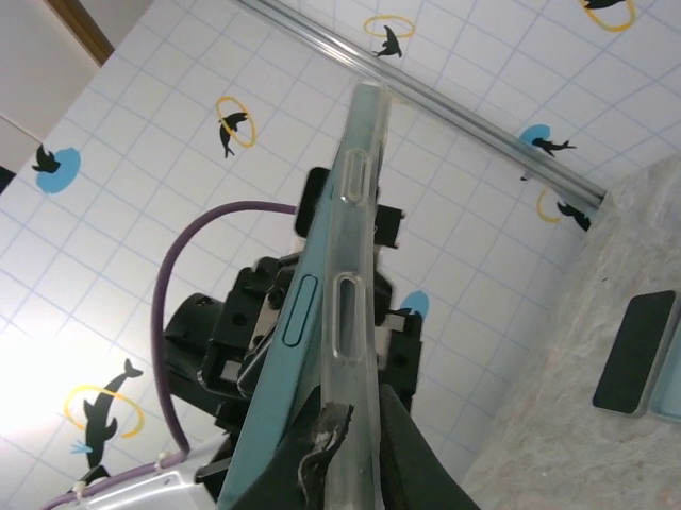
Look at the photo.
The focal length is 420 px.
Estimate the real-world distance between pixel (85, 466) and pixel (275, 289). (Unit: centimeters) 71.8 centimeters.
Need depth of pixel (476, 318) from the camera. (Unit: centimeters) 76.5 centimeters.
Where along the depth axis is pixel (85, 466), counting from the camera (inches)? 27.0 inches.
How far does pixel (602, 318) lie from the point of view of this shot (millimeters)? 555 millimeters.
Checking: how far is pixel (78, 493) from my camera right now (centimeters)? 36.8 centimeters.
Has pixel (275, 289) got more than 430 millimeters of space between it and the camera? No.
